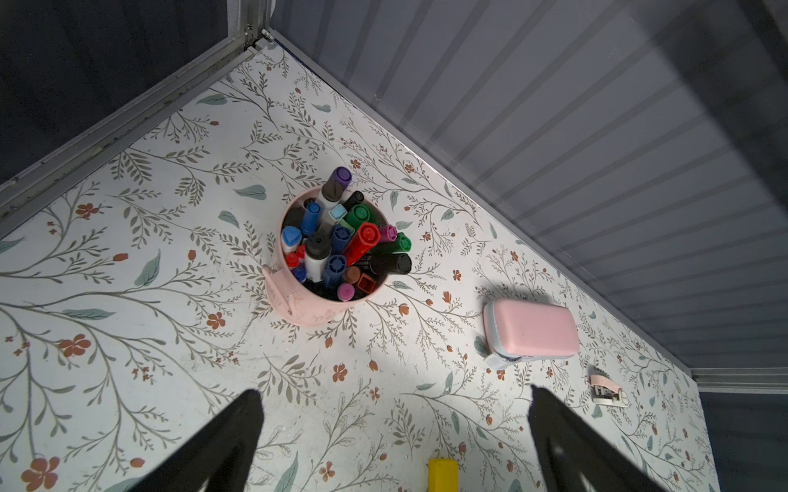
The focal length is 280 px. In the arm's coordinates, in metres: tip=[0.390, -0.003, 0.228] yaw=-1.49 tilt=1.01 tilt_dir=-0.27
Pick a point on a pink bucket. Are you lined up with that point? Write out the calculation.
Pink bucket: pixel (285, 296)
Spot straight below the gripper: (287, 394)
Gap right in the image ≈ -0.027 m
Gap up in the image ≈ 0.060 m
Image right, in the arm's axes = (cos(yaw), sin(yaw)) = (cos(-1.49), sin(-1.49)) = (0.081, -0.997)
Image up, in the arm's axes = (-sin(yaw), cos(yaw)) = (0.997, 0.081)
Move = gap right × image right + gap up × image up = -0.027 × (0.081, -0.997) + 0.060 × (0.997, 0.081) = (0.058, 0.032) m
Goal = tip + move = (0.390, -0.003) + (0.058, 0.032) = (0.448, 0.029) m
Length of the move = √(0.058² + 0.032²) = 0.066 m
Lined up (within 0.02 m)? 0.066 ≥ 0.02, so no
